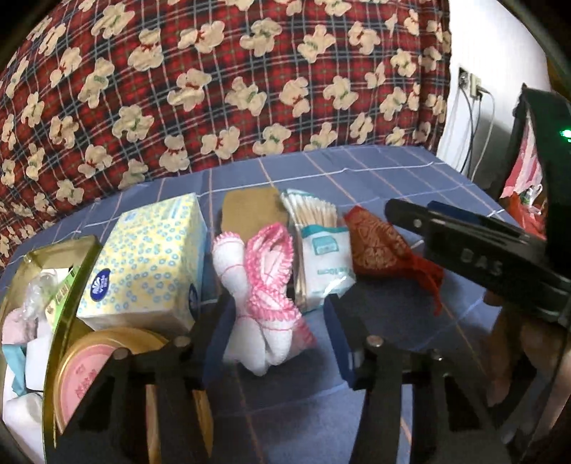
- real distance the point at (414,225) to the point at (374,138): 411mm
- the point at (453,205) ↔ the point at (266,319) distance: 341mm
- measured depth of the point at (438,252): 80mm
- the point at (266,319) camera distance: 112mm
